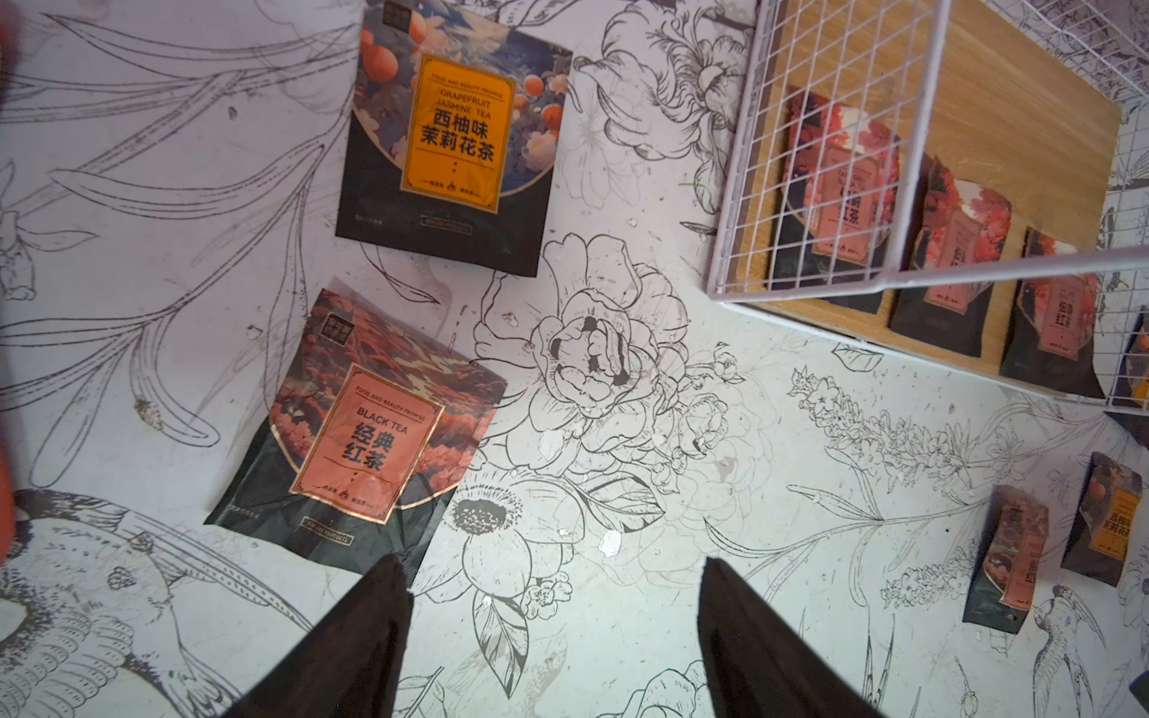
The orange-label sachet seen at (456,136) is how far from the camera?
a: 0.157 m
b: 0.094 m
a
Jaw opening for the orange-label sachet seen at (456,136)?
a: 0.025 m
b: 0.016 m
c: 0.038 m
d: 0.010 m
c
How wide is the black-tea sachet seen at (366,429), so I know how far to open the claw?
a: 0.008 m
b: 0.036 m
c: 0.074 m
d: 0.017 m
c
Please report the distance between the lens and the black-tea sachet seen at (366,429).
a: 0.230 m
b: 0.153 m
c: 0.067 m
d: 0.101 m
b
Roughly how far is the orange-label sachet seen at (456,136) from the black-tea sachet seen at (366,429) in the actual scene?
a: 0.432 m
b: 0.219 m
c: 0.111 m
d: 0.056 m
c
